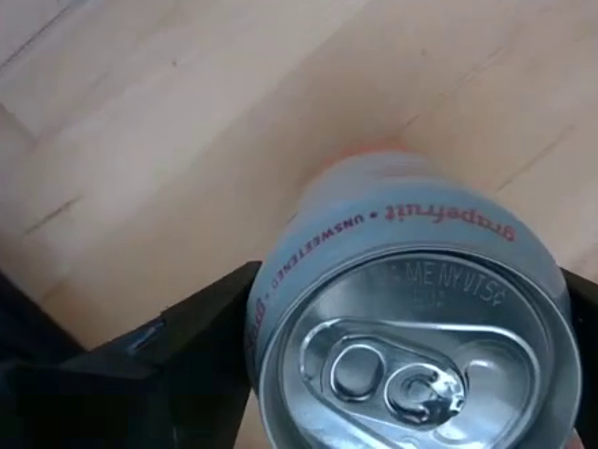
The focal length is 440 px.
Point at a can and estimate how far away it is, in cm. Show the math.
Location: (412, 353)
Edges: (250, 299), (568, 299)
Span in pixels = 568 - 250 = 318 px
Real span ~ 5.9 cm
Depth = focal length * real span / span in pixels = 440 * 5.9 / 318 = 8.2 cm
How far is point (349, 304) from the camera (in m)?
0.08
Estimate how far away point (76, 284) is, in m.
0.20
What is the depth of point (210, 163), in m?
0.19
